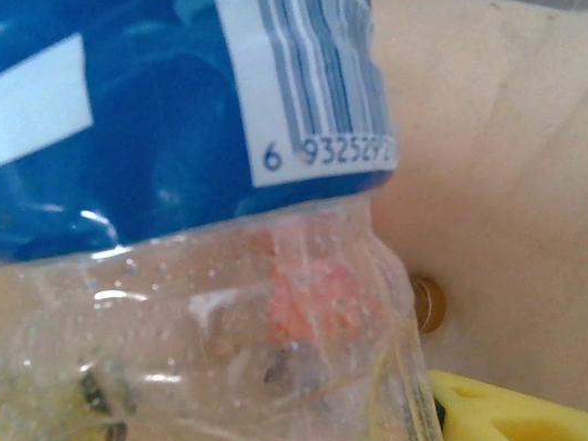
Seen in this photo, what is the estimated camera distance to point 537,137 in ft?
0.596

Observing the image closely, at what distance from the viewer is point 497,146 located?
19.6 cm

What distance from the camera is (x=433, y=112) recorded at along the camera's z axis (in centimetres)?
19.6

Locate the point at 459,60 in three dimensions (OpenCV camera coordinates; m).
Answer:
(0.063, -0.061, 0.172)

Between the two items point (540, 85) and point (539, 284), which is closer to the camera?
point (540, 85)

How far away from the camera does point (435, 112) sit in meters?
0.195

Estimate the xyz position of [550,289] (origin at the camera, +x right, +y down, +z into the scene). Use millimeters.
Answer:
(126, 34, 222)

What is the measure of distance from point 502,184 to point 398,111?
0.198 feet

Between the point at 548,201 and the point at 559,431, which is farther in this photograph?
the point at 548,201

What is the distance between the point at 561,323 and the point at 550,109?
0.359 ft

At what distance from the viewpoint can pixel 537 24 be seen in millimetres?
151

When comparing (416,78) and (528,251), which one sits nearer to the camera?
(416,78)

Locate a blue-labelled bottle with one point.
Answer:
(119, 101)

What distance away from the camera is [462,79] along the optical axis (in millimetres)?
178

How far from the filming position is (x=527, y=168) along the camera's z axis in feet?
0.638

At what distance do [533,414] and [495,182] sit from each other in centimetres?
15.8

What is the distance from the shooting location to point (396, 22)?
0.165m

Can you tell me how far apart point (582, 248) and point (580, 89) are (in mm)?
73
